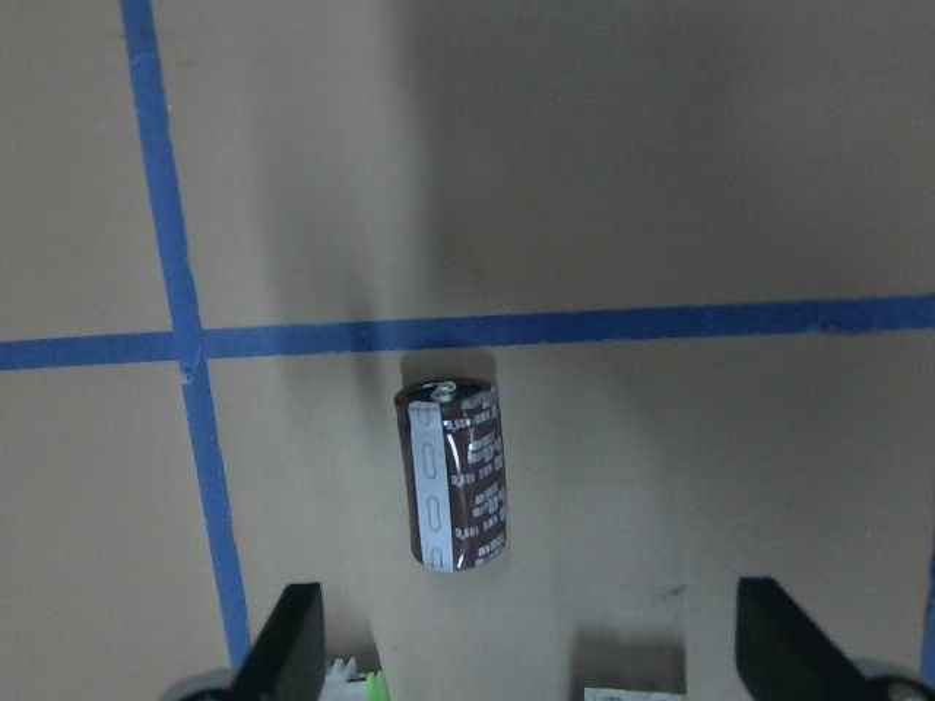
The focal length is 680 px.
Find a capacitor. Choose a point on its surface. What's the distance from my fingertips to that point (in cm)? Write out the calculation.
Where the fingertips would meet: pixel (523, 595), depth ≈ 16.0 cm
Capacitor: pixel (452, 475), depth ≈ 18.8 cm
Forward = object depth − fingertip depth = 18.8 − 16.0 = 2.8 cm
Right of the fingertips ≈ -1.8 cm
Down from the fingertips ≈ -2.3 cm
Total distance = √(forward² + right² + down²) = √(2.8² + (-1.8)² + (-2.3)²) = 4.0 cm
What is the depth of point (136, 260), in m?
0.21
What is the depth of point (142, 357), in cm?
22.1
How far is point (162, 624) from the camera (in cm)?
24.4
